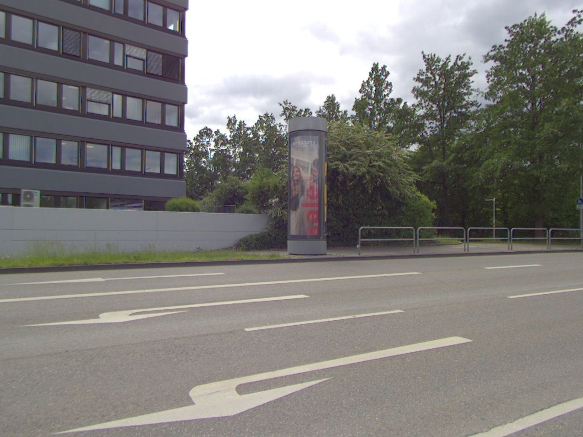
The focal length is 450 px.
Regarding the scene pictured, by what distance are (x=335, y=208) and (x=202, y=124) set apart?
201 ft

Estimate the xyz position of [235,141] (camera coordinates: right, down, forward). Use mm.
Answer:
(-9167, -12000, 72570)

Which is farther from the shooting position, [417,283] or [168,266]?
[168,266]

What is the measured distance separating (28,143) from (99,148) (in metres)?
4.79

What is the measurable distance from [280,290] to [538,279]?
6427mm

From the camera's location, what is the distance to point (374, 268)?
1215 cm

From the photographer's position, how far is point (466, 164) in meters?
36.2

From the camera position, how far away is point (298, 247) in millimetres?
16129

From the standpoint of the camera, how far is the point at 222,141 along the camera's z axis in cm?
7128

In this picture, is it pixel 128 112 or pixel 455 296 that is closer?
pixel 455 296

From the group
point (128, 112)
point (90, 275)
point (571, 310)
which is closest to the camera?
point (571, 310)

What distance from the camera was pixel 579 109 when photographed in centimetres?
2769

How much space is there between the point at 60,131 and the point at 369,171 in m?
18.5

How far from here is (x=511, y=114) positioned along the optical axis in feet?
106

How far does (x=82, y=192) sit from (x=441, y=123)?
2849 centimetres

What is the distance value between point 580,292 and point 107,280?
366 inches

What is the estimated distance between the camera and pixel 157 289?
801cm

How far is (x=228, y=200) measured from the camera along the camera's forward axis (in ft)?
97.0

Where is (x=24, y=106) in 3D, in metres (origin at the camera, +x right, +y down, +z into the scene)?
(-15.53, -6.31, 24.72)

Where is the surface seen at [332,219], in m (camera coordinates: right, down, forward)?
(1.90, 0.06, 21.67)

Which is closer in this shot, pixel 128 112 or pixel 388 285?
pixel 388 285

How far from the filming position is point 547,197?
36.8 meters

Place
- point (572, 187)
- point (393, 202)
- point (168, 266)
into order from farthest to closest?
point (572, 187) > point (393, 202) > point (168, 266)
